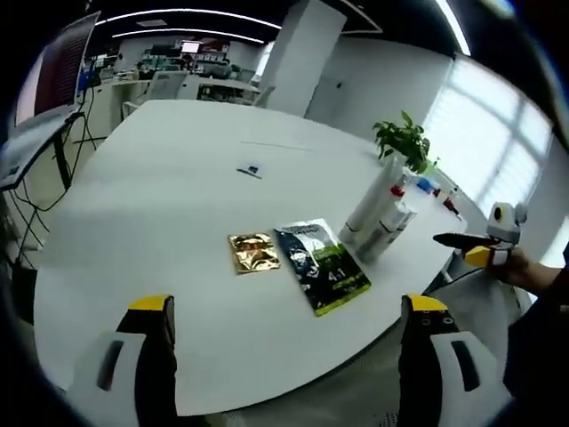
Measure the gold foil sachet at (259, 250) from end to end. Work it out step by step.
Actual span ≈ 6.3 cm
Edges: (232, 255), (275, 248)
Span in pixels = √((275 − 232)² + (255 − 248)²) = 44 px
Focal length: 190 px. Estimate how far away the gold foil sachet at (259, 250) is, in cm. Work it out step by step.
Distance = focal length × actual span ÷ span in pixels = 190 × 6.3 ÷ 44 = 27.2 cm
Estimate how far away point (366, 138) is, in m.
2.601
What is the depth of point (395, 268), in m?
0.332
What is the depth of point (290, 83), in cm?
245.2
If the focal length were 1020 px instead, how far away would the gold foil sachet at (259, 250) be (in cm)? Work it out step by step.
Distance = focal length × actual span ÷ span in pixels = 1020 × 6.3 ÷ 44 = 146.0 cm
